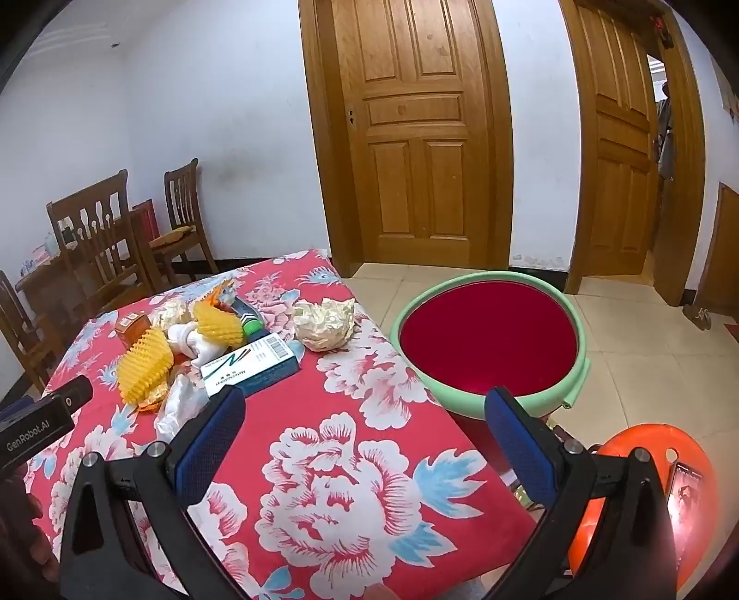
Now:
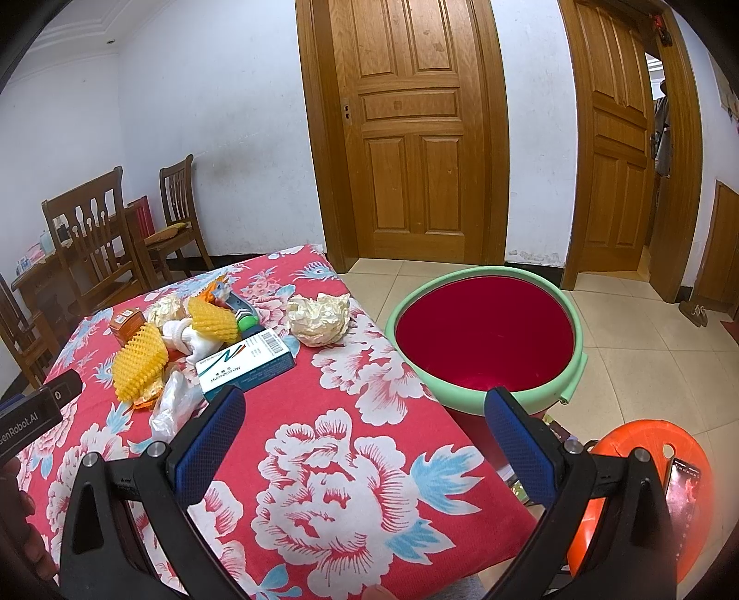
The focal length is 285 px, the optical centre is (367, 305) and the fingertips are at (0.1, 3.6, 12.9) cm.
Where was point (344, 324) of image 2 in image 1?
[348, 329]
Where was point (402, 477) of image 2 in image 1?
[406, 481]
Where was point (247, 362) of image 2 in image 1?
[252, 366]
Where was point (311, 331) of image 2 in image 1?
[315, 335]
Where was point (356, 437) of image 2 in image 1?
[360, 441]
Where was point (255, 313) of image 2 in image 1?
[260, 318]
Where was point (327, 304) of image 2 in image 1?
[331, 309]
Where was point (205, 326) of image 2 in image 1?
[211, 330]
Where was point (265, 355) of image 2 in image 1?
[270, 359]
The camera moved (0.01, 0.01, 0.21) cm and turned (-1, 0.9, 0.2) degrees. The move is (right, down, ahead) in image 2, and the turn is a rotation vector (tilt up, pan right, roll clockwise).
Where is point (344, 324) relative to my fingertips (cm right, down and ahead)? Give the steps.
Same point in image 1: (348, 329)
Lens distortion: small
Corrected for the turn = (348, 329) rotated by (1, -0.9, -0.2) degrees = (344, 324)
Parallax in x = 344 - 344 = 0 px, too small to triangulate
Depth: about 28.6 cm
Right of the camera = (x - centre x) * depth / focal length = (344 - 367) * 28.6 / 285 = -2.3 cm
Down from the camera = (y - centre y) * depth / focal length = (324 - 305) * 28.6 / 285 = 1.9 cm
From the fingertips = (right, down, depth) - fingertips = (-2.3, 1.9, 28.6) - (0.1, 3.6, 12.9) = (-2.4, -1.7, 15.7) cm
Would the fingertips close on that exact spot? no
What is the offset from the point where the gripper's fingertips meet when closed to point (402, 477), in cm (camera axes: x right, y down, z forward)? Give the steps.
Same point in image 1: (406, 481)
Lens distortion: too large to triangulate
Depth: about 15.6 cm
Right of the camera: about 2.3 cm
Down from the camera: about 10.9 cm
From the fingertips = (right, down, depth) - fingertips = (2.3, 10.9, 15.6) - (0.1, 3.6, 12.9) = (2.2, 7.3, 2.7) cm
Would the fingertips close on that exact spot? no
